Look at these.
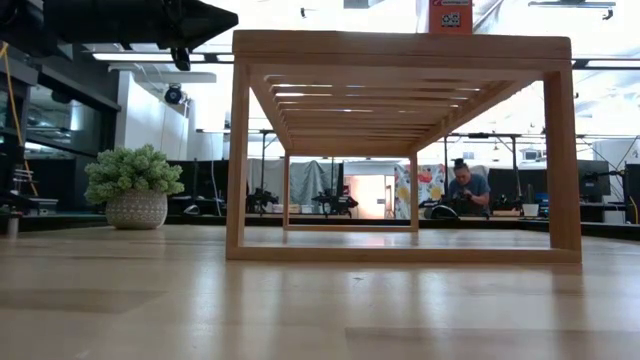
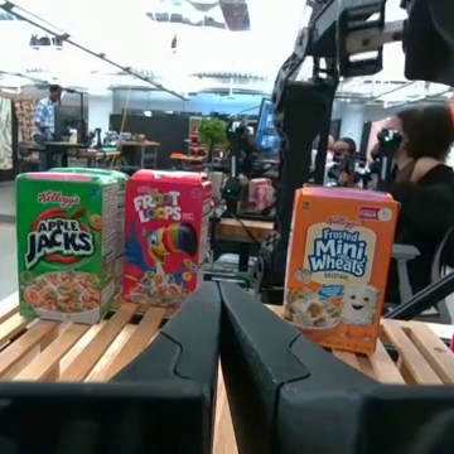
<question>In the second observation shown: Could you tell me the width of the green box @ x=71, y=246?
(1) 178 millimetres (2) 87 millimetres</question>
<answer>(2)</answer>
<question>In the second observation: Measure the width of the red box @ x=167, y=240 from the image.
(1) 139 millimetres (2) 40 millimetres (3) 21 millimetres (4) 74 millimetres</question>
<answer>(4)</answer>
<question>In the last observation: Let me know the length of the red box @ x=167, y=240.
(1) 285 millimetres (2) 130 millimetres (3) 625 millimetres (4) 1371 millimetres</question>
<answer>(2)</answer>
